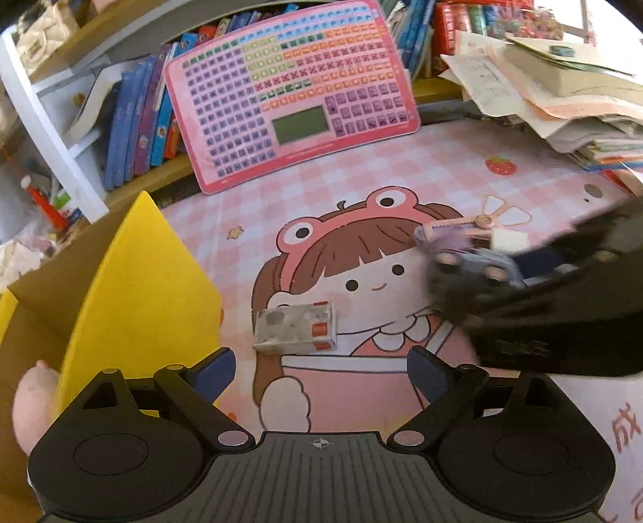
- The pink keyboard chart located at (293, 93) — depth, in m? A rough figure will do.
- 0.33 m
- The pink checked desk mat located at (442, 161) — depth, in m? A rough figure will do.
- 0.30 m
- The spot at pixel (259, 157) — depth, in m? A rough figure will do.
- 0.36 m
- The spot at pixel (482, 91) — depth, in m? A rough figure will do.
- 0.26 m
